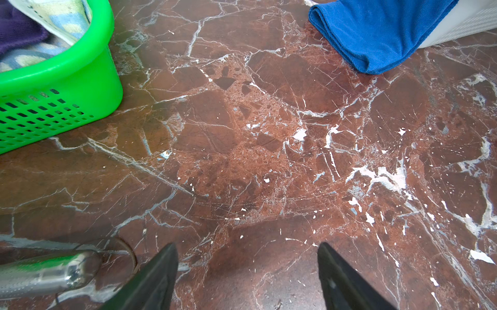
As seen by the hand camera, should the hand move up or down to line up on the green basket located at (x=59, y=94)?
Up.
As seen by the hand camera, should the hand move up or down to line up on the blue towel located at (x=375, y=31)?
Up.
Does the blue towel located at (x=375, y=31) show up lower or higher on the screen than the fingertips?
Higher.
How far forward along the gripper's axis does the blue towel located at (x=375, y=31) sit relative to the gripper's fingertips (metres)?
0.296 meters.
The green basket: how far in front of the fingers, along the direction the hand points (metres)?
0.098 meters.
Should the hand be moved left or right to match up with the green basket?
Left.
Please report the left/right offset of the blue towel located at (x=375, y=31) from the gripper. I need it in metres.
0.226 meters right.
